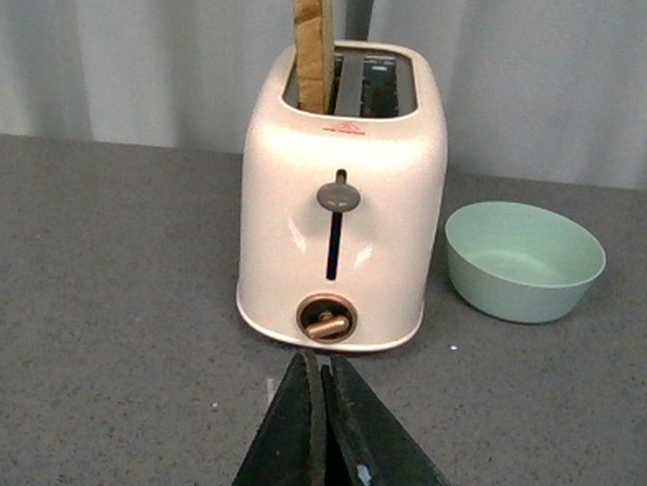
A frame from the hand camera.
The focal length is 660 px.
The mint-green bowl is approximately 0.111 m in width.
The estimated depth of the cream toaster from the camera is 0.374 m.
The mint-green bowl sits 0.558 m from the camera.
